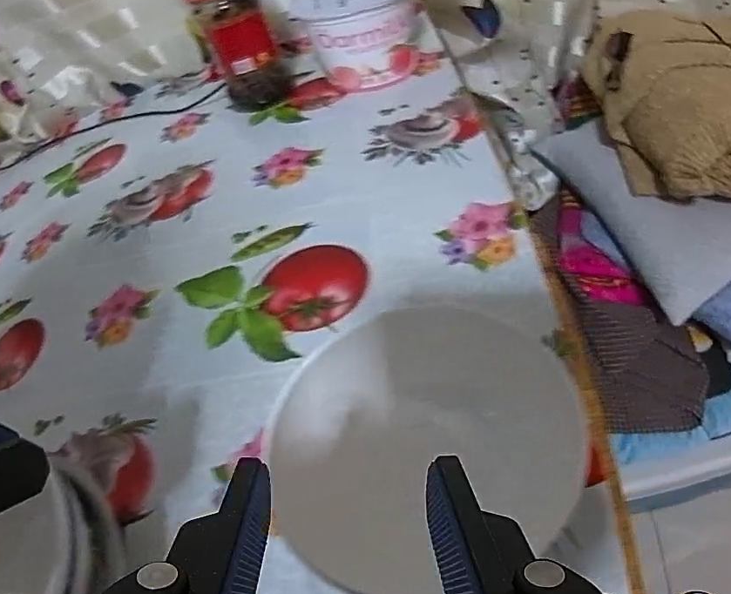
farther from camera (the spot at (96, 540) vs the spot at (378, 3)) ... the spot at (378, 3)
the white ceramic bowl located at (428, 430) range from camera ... 19 cm
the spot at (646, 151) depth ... 47 cm
